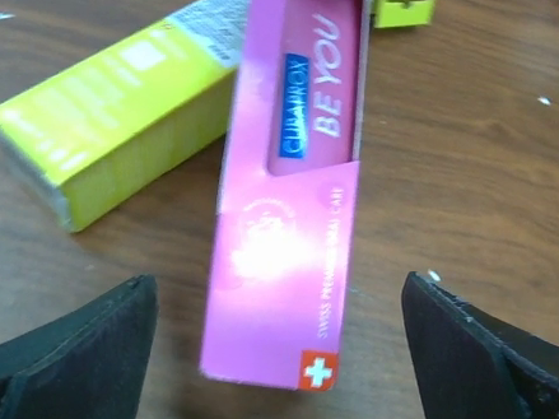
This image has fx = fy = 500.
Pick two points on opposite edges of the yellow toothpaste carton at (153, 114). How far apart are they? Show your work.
Real size ≈ 4.8 cm
Endpoints: (116, 44), (179, 163)
Size in pixels = √((179 − 116)² + (163 − 44)²) = 135 px
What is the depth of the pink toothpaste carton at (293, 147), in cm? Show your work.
Real size ≈ 3.8 cm
Endpoints: (227, 140), (357, 154)
Size in pixels = √((357 − 227)² + (154 − 140)²) = 131 px
Distance from the camera = focal length × real size / size in pixels = 500 × 3.8 / 131 = 14.5 cm
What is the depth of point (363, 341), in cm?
19.3
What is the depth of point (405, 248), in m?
0.215
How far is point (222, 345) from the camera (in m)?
0.127
